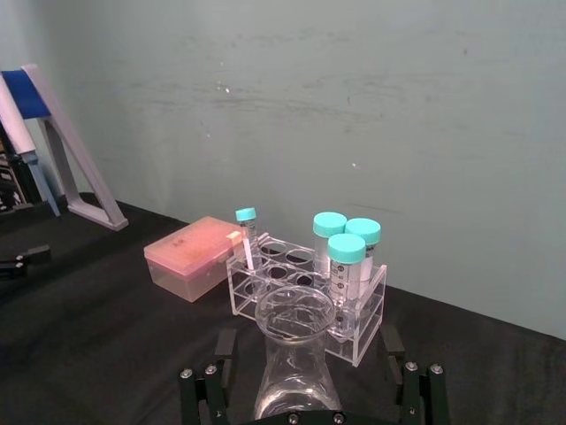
I'd like to know how much farther the spot at (155, 111) is than the spot at (330, 26) from where the camera is. Measure in metres. Answer: Approx. 0.364 m.
What's the distance from my viewpoint to the spot at (61, 331) in metres? Answer: Approx. 0.403 m.
As seen in the photo, which lies farther from the camera: the spot at (356, 352) or the spot at (418, 93)? Answer: The spot at (418, 93).
Who's closer to the camera, the spot at (499, 243) or the spot at (473, 403)? Answer: The spot at (473, 403).
distance the spot at (418, 93) and the spot at (499, 243)
Measure in metres. Answer: Approx. 0.307 m.
I'm wondering how far the spot at (473, 403) is from the spot at (155, 111). Measure in metres. Answer: Approx. 0.995 m.
